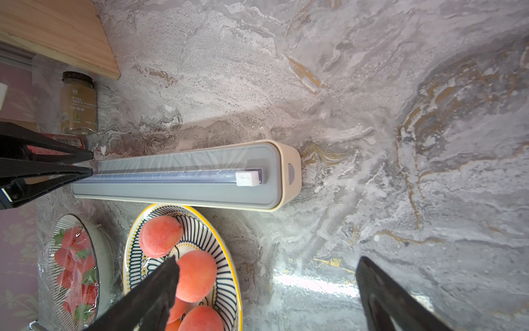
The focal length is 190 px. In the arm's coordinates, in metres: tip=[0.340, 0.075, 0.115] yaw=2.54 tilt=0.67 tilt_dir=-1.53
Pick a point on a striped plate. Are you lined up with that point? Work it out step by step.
Striped plate: pixel (201, 237)
Going straight down, the gripper lands at: (309, 221)
Offset right in the image ≈ -0.139 m
Offset up in the image ≈ -0.032 m
Image right, in the arm's axes = (cos(yaw), sin(yaw)) = (cos(2.54), sin(2.54)) = (-0.824, 0.566)
Image up, in the arm's axes = (-sin(yaw), cos(yaw)) = (-0.566, -0.824)
Move = offset right · image right + offset up · image up = -0.139 · (-0.824, 0.566) + (-0.032) · (-0.566, -0.824) = (0.133, -0.052) m
New position = tip + move = (0.340, 0.075) + (0.133, -0.052) = (0.473, 0.023) m
Distance to move = √(0.133² + (-0.052)²) = 0.143 m
Lined up (within 0.02 m)? 0.143 ≥ 0.02, so no
